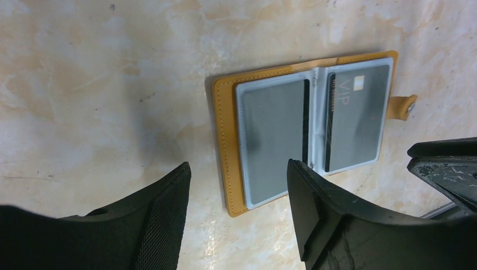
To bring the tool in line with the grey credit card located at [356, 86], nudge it right.
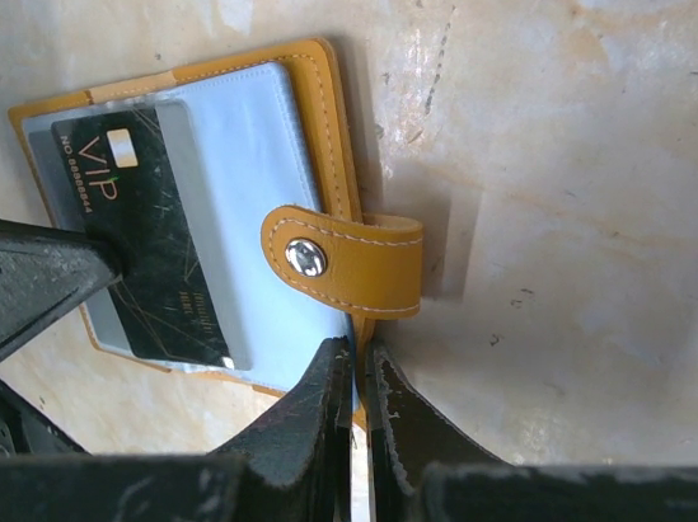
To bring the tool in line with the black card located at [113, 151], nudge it left.
